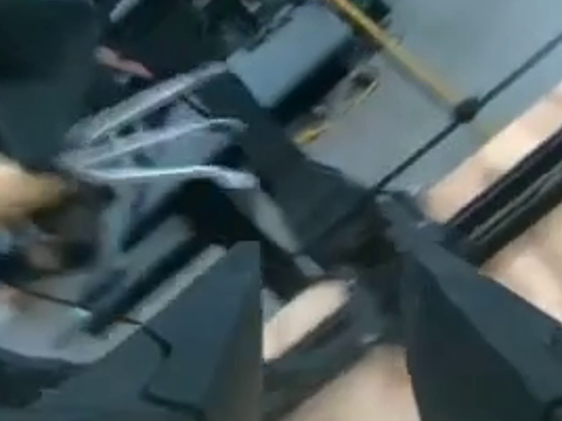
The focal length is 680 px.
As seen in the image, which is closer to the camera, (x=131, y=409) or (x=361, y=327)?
(x=131, y=409)

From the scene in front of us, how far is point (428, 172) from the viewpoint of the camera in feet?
8.685

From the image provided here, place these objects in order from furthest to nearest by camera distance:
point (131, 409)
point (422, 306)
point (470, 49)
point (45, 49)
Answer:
point (470, 49) > point (45, 49) > point (422, 306) > point (131, 409)

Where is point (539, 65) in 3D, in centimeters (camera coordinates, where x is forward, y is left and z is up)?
(263.3, -101.4, 57.0)

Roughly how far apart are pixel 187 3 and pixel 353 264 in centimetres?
30.0

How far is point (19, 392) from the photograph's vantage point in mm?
675

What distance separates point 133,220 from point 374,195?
84.0 centimetres

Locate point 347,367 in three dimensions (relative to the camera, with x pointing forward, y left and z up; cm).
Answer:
(69.9, -6.6, -15.6)

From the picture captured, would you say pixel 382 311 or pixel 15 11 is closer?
pixel 15 11

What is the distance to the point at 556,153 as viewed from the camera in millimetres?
676

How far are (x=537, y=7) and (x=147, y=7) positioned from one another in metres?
2.775

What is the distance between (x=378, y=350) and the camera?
0.684 m

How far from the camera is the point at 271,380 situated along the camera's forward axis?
0.702m

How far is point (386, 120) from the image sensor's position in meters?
3.216

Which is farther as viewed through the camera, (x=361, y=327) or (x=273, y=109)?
(x=273, y=109)

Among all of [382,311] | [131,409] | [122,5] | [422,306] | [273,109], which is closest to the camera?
[131,409]

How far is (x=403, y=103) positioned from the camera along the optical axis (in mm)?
3213

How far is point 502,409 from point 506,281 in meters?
0.578

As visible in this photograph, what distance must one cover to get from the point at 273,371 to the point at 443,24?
3287 millimetres

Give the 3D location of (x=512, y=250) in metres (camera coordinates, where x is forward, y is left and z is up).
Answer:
(0.646, -0.217, -0.036)

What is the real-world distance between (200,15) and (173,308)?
1.954 ft

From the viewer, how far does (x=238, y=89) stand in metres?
0.627

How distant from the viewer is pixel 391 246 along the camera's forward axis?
657mm
